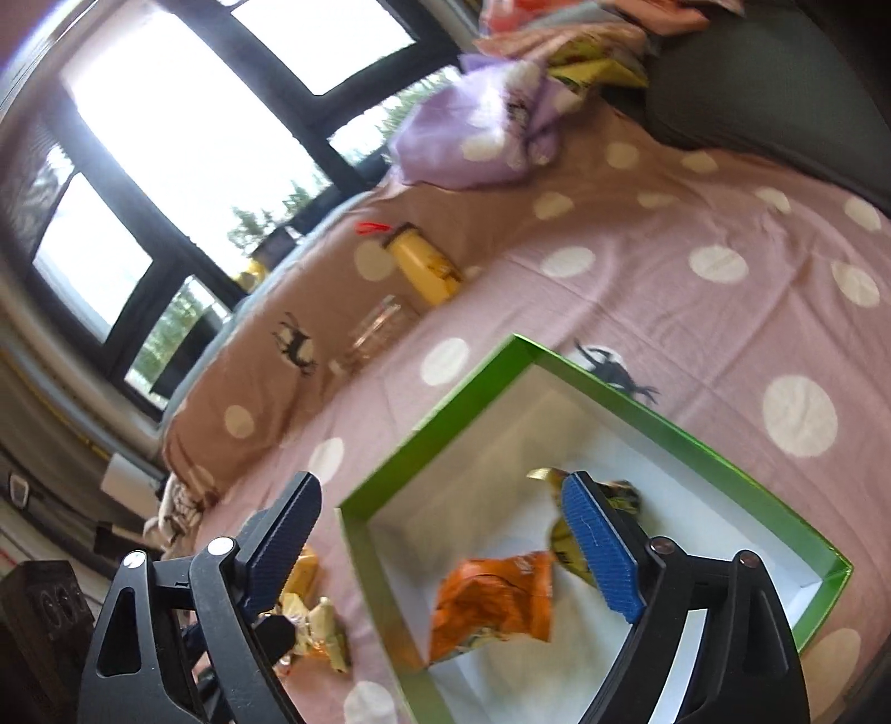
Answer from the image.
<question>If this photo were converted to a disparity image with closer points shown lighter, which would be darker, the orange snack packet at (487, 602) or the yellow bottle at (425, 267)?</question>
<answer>The yellow bottle</answer>
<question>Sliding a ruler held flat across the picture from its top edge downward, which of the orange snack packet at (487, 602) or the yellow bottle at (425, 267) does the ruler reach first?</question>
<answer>The yellow bottle</answer>
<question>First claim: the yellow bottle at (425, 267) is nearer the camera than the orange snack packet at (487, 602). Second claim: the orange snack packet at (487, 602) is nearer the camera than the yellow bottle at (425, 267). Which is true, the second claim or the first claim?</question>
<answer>The second claim</answer>
